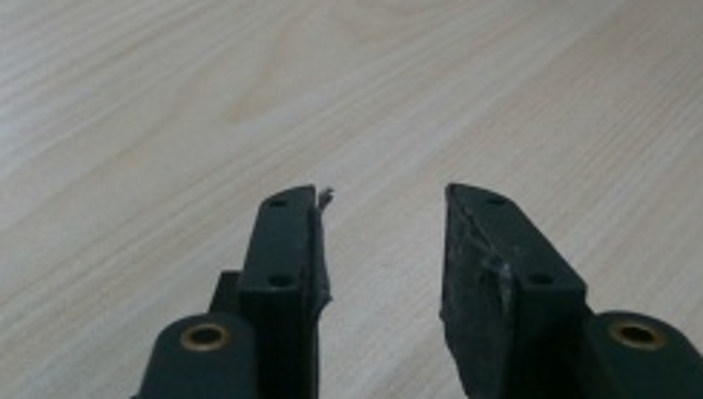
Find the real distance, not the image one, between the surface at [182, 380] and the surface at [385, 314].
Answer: roughly 9.8 centimeters
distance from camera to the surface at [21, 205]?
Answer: roughly 17.0 centimeters
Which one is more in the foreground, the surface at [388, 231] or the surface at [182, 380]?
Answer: the surface at [182, 380]
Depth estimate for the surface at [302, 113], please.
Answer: roughly 19.8 centimeters
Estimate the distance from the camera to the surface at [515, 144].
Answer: roughly 19.4 centimeters
